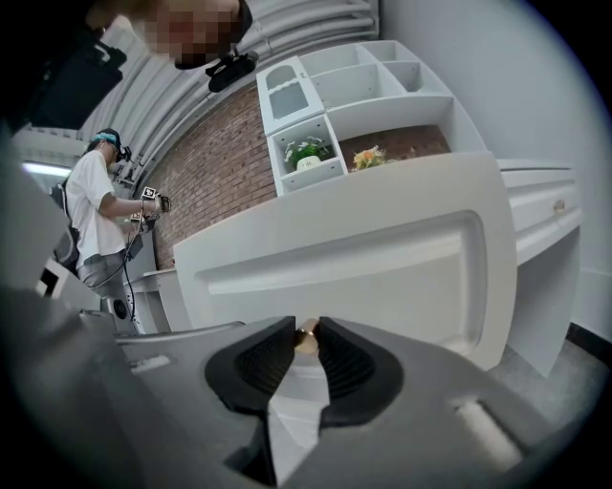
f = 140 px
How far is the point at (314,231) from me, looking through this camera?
It's 112 millimetres away.
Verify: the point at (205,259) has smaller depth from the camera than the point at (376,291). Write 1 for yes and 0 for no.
0
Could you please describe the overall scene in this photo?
A gripper at the bottom of the view is holding a brass-coloured knob on a white panel, part of a white piece of furniture with shelves above it. Potted white flowers and some yellow-orange flowers sit on the shelving in front of a brick-patterned wall. On the left, a person in a white T-shirt and headgear stands holding some equipment, and part of another person's blurred face shows at the top.
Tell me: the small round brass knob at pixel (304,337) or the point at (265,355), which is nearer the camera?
The point at (265,355).
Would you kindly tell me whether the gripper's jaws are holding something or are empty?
The jaws are closed around a brass-coloured knob.
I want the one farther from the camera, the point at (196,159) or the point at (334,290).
Probably the point at (196,159).
